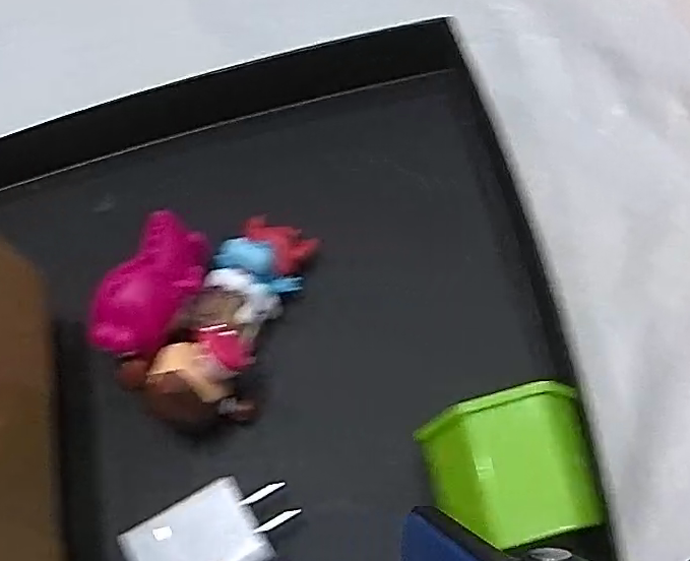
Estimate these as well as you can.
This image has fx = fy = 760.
Work out whether the spot at pixel (257, 286) or the spot at pixel (2, 484) is the more distant one.

The spot at pixel (257, 286).

How far apart, point to point, are the spot at pixel (257, 286) and the spot at pixel (672, 177)?

Approximately 202 millimeters.

What is the depth value of the spot at pixel (283, 62)?

Approximately 366 millimeters.

the depth at the spot at pixel (404, 417)?

Approximately 300 millimeters.

What's the distance from my viewpoint to the spot at pixel (624, 416)?

Approximately 281 millimeters.

i need the depth for the spot at pixel (672, 177)

Approximately 336 millimeters.

